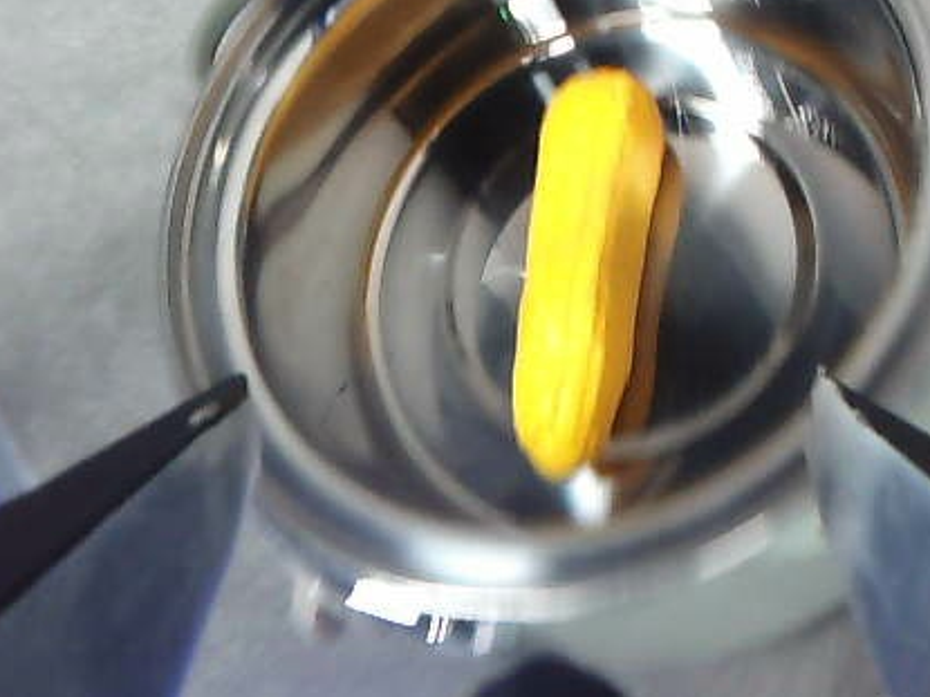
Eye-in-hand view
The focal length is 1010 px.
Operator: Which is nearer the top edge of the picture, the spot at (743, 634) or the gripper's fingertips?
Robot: the gripper's fingertips
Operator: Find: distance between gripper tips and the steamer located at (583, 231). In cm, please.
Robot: 18.5 centimetres
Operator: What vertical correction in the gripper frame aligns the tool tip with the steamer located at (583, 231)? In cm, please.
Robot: down 5.0 centimetres
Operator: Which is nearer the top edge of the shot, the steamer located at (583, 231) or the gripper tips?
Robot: the steamer located at (583, 231)
